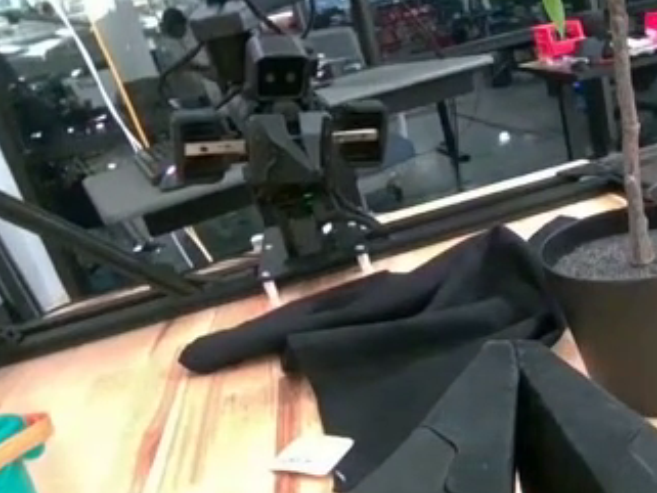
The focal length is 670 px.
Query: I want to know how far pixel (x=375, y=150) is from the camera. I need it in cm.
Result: 63.6 cm
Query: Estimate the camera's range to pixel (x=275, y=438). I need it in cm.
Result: 47.4 cm
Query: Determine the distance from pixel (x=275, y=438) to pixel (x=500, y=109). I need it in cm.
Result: 338.5 cm
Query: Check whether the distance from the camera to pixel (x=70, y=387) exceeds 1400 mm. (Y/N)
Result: N
